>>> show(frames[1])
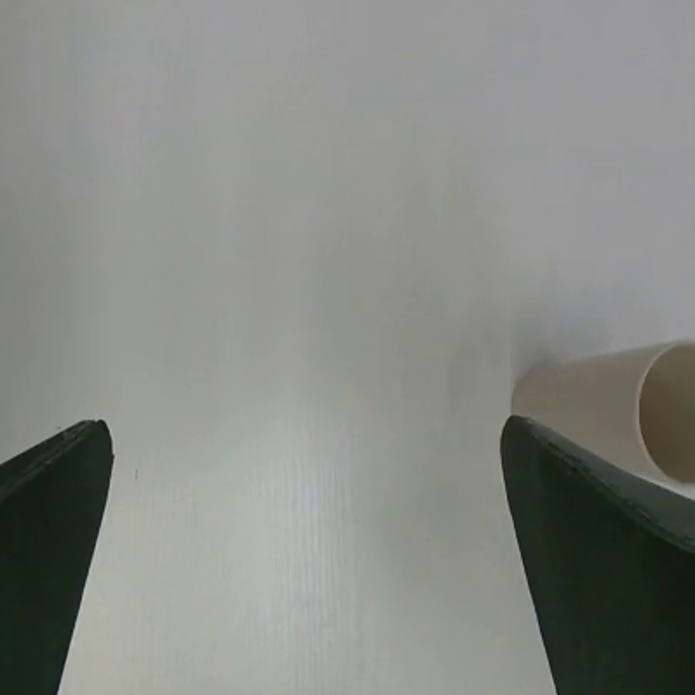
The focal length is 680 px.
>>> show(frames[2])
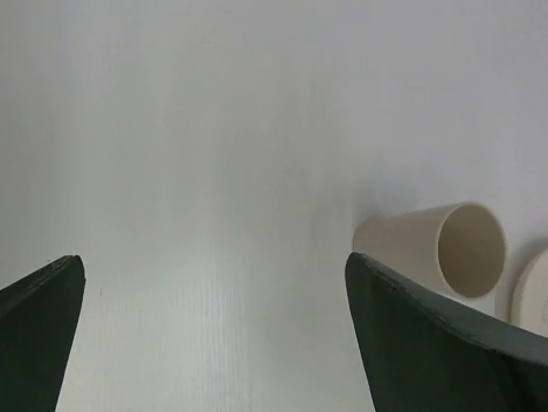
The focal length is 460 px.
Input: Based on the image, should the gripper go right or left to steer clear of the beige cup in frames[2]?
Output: left
